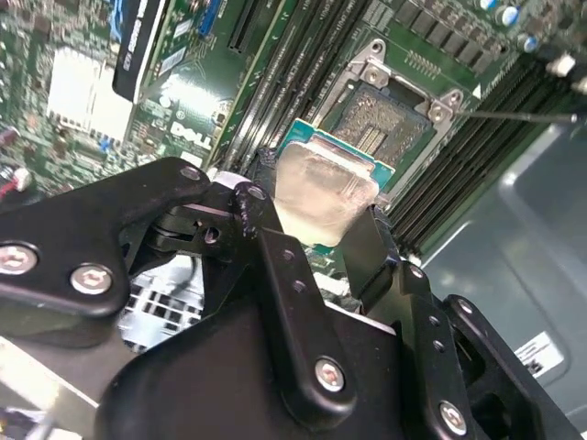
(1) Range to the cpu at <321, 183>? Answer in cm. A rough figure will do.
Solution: About 14 centimetres.
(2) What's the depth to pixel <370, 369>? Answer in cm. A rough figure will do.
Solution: About 8 centimetres.
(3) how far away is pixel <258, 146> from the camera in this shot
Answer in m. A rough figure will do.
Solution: About 0.23 metres.
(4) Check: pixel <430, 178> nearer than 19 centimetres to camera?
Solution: No.
